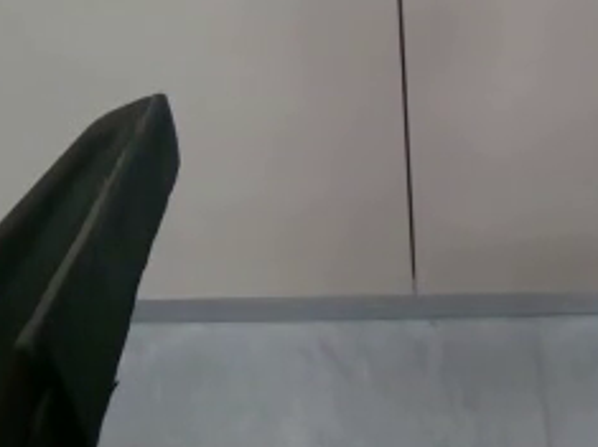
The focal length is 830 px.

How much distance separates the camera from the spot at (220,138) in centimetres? 63.5
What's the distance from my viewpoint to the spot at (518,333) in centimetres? 85.1
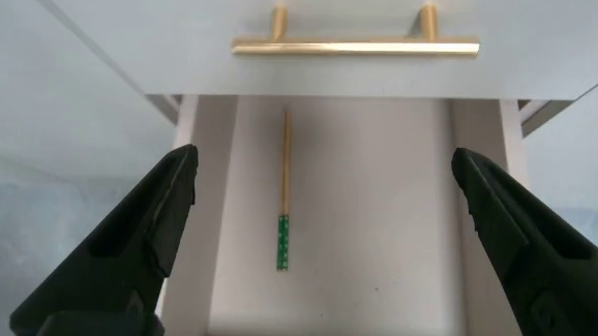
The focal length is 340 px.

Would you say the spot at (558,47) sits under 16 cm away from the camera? No.
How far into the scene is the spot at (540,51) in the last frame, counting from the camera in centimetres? 26.9
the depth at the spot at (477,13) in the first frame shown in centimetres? 53.2
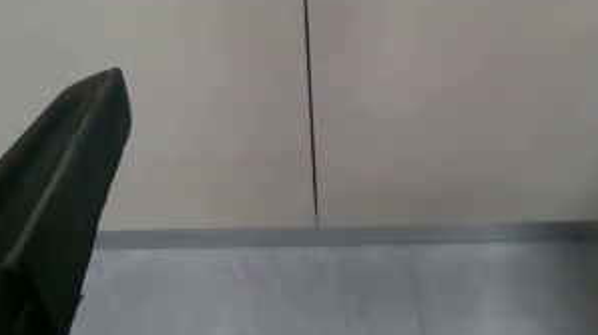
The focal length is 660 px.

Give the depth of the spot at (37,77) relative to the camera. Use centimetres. 59.7
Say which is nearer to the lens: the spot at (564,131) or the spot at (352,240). spot at (564,131)
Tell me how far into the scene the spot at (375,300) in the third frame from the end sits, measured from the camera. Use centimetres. 87.5
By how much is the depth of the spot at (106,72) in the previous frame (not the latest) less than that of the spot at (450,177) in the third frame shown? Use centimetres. 39.9
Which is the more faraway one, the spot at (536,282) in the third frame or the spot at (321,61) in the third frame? spot at (536,282) in the third frame
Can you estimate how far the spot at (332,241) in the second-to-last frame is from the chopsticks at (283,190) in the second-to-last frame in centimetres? 10.2
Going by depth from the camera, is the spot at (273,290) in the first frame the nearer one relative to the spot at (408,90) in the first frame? No.
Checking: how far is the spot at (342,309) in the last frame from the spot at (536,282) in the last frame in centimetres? 25.0
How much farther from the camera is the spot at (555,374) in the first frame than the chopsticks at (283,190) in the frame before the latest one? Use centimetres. 31.0
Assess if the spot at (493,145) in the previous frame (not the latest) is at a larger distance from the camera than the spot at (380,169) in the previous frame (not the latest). No.
